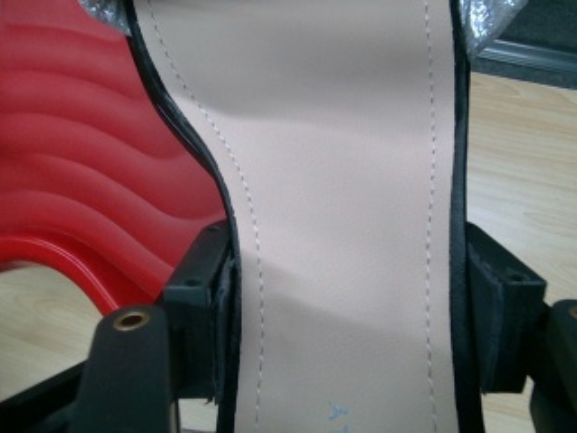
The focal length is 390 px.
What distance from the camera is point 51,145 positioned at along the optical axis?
182 millimetres

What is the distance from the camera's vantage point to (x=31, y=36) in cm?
17.3

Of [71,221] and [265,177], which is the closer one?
[265,177]

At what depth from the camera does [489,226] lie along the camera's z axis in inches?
18.37

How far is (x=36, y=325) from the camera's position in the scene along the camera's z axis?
516mm

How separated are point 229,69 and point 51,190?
150 mm

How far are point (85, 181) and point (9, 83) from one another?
0.180ft

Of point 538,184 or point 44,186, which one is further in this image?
point 538,184

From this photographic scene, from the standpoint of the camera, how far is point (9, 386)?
19.61 inches

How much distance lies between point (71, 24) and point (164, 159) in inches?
2.70

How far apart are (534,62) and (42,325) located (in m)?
1.387

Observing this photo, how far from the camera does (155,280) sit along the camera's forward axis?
17.9 centimetres

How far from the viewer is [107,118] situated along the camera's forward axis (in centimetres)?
17.2

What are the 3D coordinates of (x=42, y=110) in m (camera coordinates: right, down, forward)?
(-0.110, -0.047, 0.179)

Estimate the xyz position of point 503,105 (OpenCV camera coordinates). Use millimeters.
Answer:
(285, -146, 503)

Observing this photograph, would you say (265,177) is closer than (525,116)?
Yes

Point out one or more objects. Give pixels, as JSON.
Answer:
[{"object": "insole", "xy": [347, 226]}]

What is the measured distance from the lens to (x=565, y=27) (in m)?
1.171
